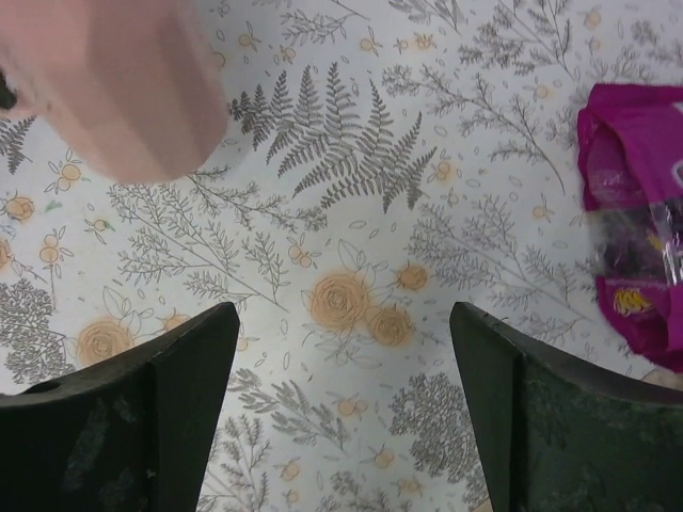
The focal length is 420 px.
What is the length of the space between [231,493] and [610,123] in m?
0.36

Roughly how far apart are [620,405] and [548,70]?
0.32 m

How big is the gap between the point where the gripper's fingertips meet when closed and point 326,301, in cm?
15.6

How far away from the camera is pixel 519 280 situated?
0.31m

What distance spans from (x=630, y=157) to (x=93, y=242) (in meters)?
0.36

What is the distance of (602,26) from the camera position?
0.31 meters

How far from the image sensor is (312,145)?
30.3 centimetres

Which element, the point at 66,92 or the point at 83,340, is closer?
the point at 66,92

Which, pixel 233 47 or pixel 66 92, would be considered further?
pixel 233 47

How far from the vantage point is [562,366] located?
0.09m

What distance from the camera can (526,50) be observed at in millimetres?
309

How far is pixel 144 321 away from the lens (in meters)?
0.30

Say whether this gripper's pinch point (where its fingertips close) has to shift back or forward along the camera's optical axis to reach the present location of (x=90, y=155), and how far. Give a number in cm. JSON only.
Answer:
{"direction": "forward", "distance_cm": 4.0}

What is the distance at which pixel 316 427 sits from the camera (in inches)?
11.98

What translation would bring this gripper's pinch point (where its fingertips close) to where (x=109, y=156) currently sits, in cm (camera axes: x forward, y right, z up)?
(4.0, -10.6, 6.7)

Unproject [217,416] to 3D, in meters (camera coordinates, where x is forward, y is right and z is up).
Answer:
(0.125, -0.039, -0.047)

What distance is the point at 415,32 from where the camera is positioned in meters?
0.31

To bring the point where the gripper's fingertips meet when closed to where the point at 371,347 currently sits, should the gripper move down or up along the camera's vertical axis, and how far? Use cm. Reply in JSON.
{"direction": "down", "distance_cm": 4.4}

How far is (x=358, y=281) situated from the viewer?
305 mm

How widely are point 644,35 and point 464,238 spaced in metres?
0.21

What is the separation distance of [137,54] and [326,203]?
0.17 m

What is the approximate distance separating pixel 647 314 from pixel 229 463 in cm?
30.6

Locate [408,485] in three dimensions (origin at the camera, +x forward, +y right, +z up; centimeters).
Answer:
(30.7, 4.6, -16.7)

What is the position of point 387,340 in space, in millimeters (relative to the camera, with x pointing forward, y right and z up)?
(306, 31, -59)

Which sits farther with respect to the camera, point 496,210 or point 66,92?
point 496,210
